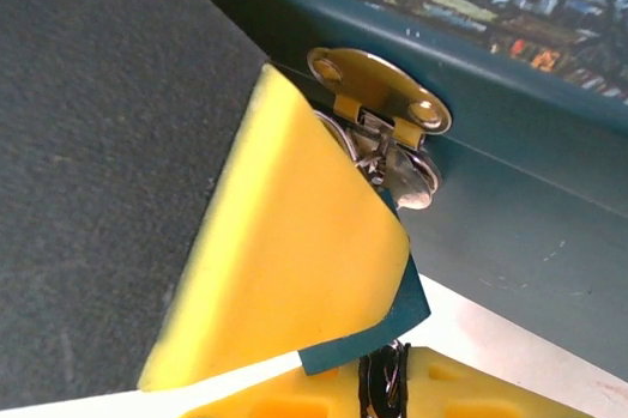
Give the horizontal offset in the image from the fingertips to the small silvery-shackled padlock near x=406, y=174. Give it in cm.

Right: 0.4 cm

How far is the thin grey metal key near x=382, y=386 from the end effector fingertips (cm)?

1.1 cm

What distance along the pointing axis separates the jaws from the small silvery-shackled padlock near x=406, y=174 (cm)?

1.7 cm

